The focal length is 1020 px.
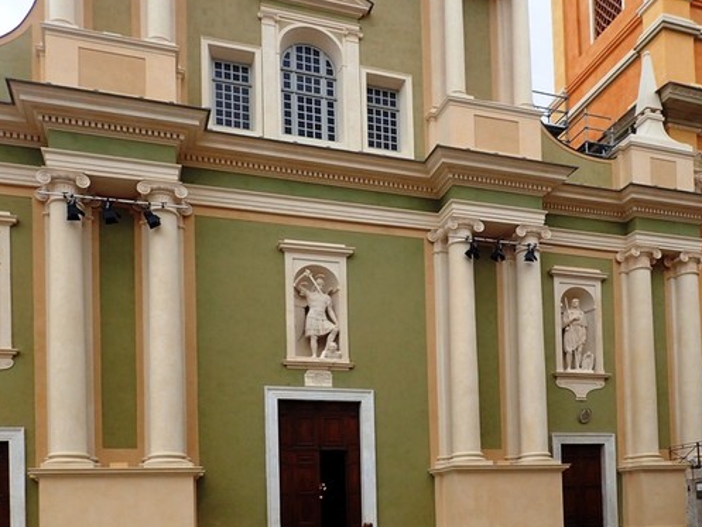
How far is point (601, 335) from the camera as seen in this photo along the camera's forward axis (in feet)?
70.4

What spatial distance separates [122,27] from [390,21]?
18.0 ft

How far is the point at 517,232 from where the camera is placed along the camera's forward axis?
19.9 metres

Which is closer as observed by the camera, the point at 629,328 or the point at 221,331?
the point at 221,331

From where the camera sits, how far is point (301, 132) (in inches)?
783

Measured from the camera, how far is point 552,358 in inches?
822

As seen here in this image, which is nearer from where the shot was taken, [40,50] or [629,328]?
[40,50]

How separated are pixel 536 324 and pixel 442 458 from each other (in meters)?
3.17

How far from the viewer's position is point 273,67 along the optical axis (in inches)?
771

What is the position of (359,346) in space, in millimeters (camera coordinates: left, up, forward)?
(-162, -1573, 19275)

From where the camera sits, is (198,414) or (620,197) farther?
(620,197)

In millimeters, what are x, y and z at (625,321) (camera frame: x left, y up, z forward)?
(-5870, -1242, 21665)

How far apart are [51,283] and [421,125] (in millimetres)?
8109

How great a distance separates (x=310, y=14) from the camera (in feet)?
65.9

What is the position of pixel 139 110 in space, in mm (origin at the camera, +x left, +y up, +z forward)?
(3502, 2525, 16996)

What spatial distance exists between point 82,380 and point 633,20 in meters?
16.9

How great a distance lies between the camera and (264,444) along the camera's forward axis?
1822 cm

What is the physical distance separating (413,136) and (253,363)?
5.72 meters

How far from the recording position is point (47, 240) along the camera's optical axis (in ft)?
55.7

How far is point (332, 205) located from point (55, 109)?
5408 mm

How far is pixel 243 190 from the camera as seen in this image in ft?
61.5
